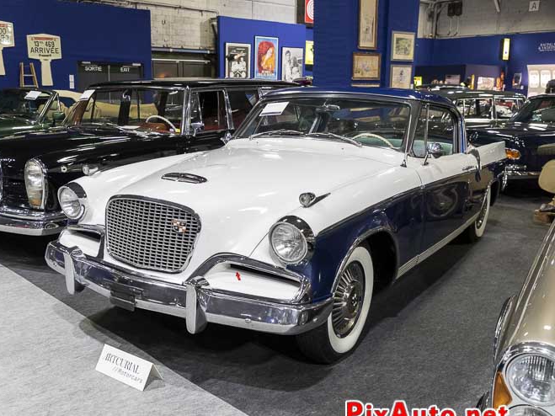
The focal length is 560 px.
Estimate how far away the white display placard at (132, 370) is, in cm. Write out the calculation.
Edge pixels: (100, 353), (162, 379)
Physical size ~ 35.2 cm
Apparent size = sqrt((162 - 100)**2 + (379 - 353)**2) = 67 px
Depth = focal length * physical size / apparent size = 560 * 35.2 / 67 = 294.2 cm
